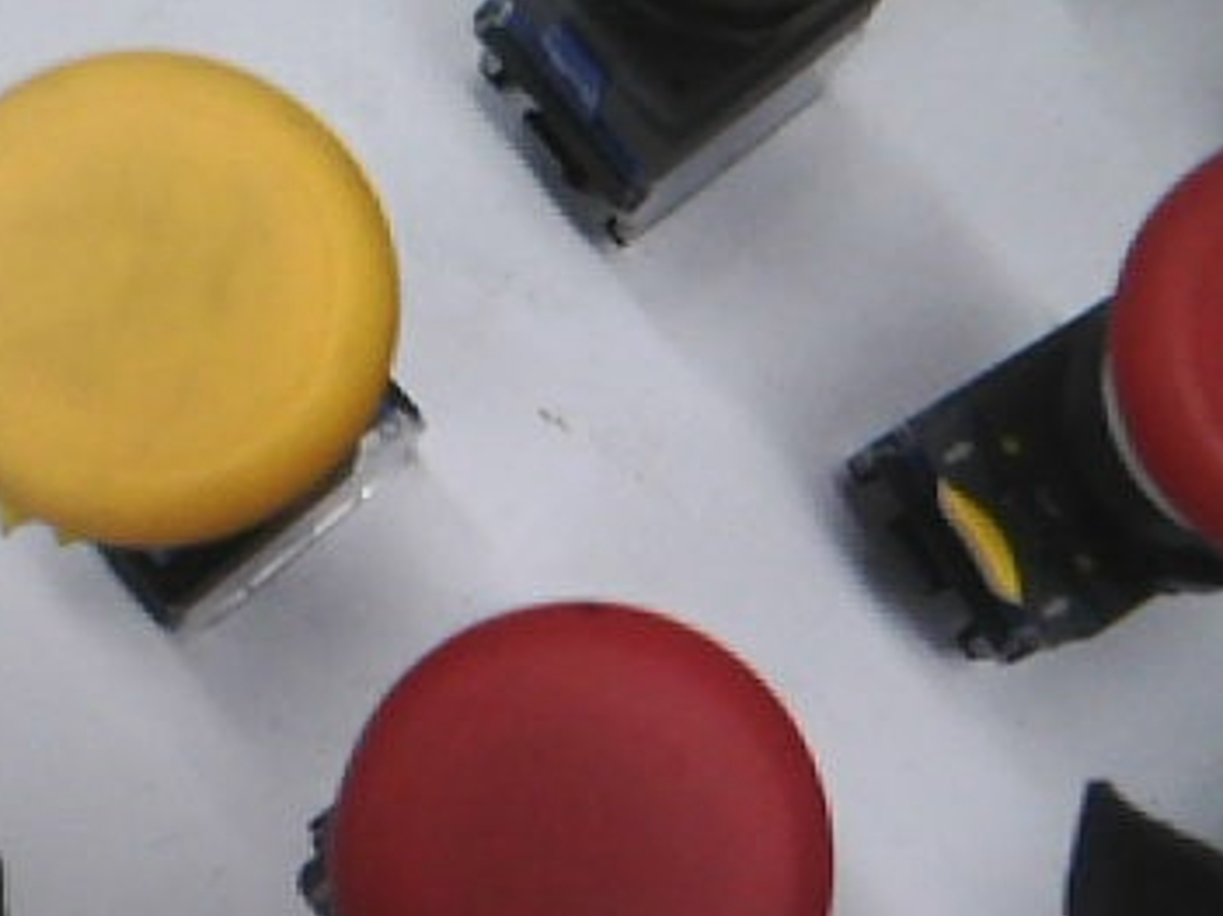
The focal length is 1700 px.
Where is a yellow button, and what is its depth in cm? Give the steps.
Location: (151, 287)
Opposite edges: (148, 53), (148, 545)
Size in pixels = 545 - 53 = 492 px
True size ≈ 3.8 cm
Distance = focal length * true size / size in pixels = 1700 * 3.8 / 492 = 13.1 cm
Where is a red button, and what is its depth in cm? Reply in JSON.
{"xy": [583, 862], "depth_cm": 12.9}
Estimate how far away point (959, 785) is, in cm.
20.7
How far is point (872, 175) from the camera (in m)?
0.22
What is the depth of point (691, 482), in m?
0.21
